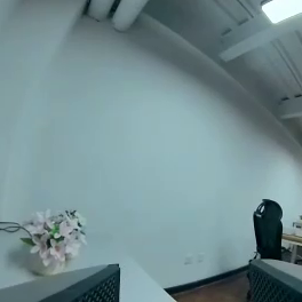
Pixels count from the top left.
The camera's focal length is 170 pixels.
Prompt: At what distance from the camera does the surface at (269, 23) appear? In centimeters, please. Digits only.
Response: 112.2

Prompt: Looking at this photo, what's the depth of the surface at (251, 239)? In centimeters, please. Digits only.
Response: 184.8

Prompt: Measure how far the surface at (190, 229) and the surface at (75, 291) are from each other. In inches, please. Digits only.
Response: 62.1

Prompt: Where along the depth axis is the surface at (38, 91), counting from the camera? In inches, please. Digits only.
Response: 41.7

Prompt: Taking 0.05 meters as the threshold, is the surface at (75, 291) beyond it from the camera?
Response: Yes

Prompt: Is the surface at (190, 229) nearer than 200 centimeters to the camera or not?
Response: Yes

